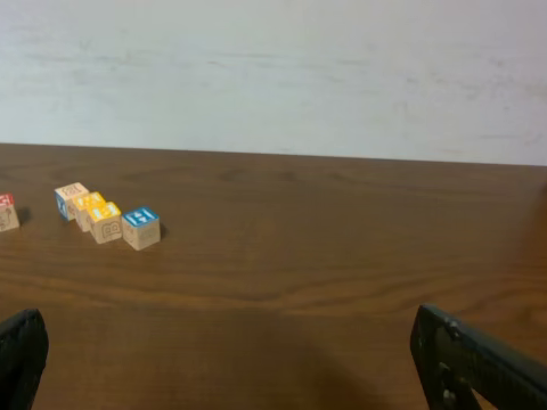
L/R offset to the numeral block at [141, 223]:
left 8.2 centimetres
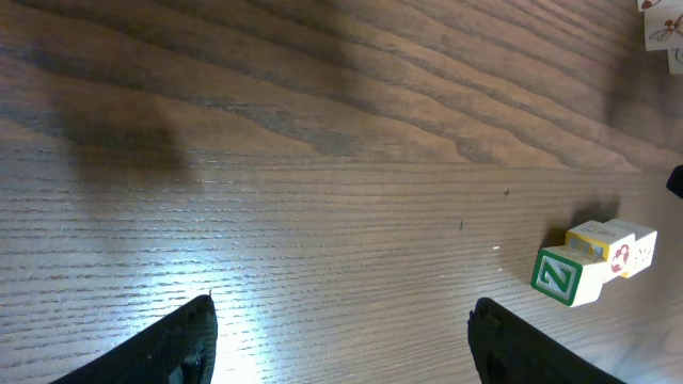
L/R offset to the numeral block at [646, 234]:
right 21.8 centimetres
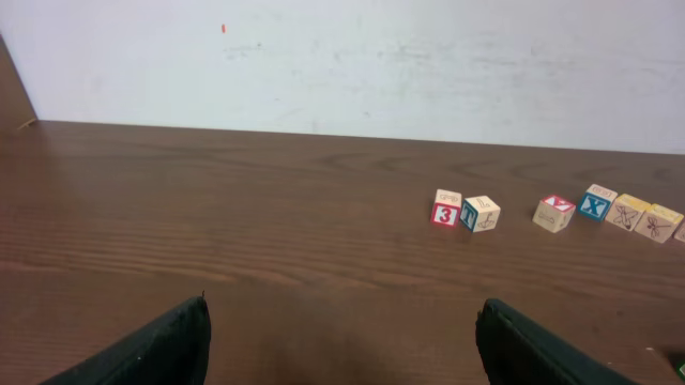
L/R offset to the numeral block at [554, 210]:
right 24.1 centimetres
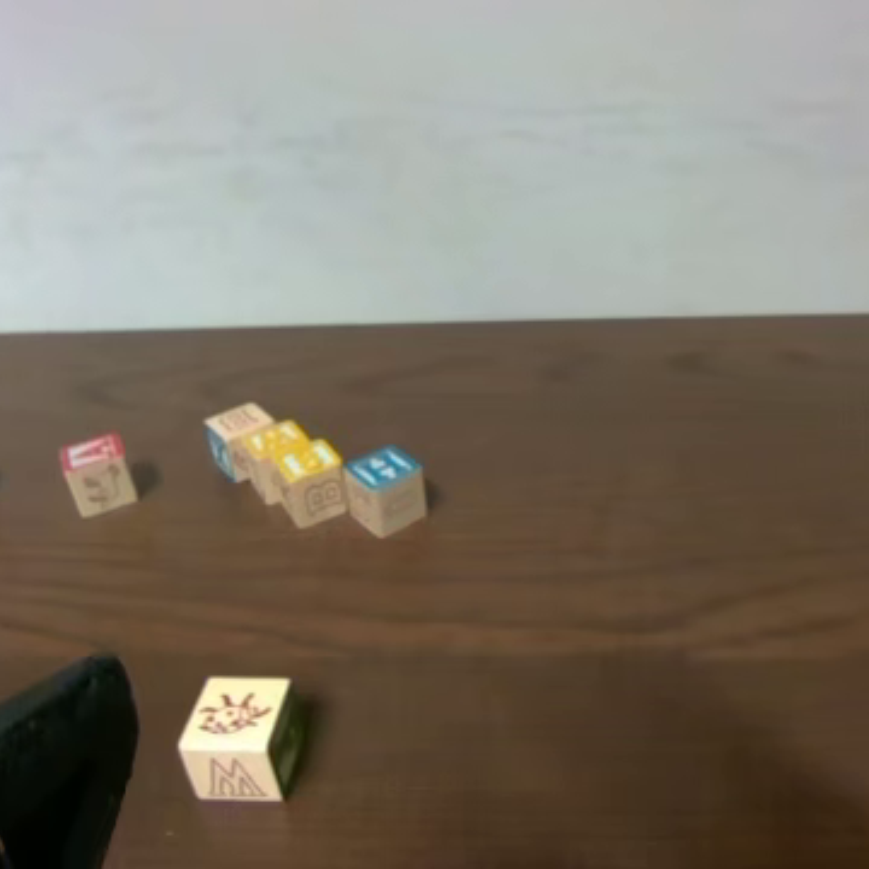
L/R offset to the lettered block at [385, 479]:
left 6.0 centimetres
